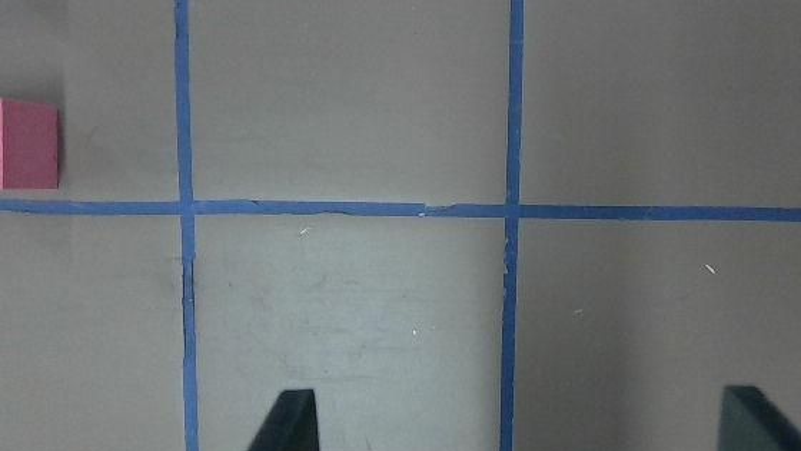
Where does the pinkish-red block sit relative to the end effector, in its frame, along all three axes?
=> left 32.3 cm, up 5.5 cm and forward 30.9 cm
